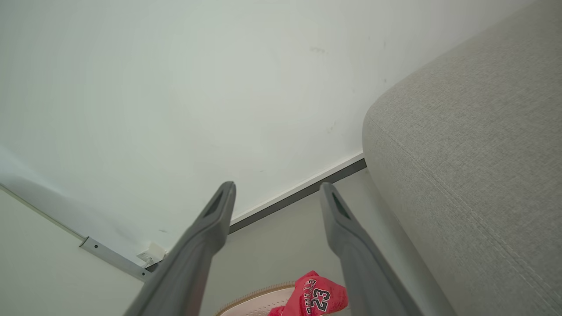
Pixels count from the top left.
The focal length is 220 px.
Question: Depth estimate for the surface at (x=210, y=24), please.
Answer: 52.6 cm

Question: Camera distance of the surface at (x=440, y=220)?
Answer: 22.9 cm

Question: Find the depth of the surface at (x=63, y=30).
Answer: 51.2 cm

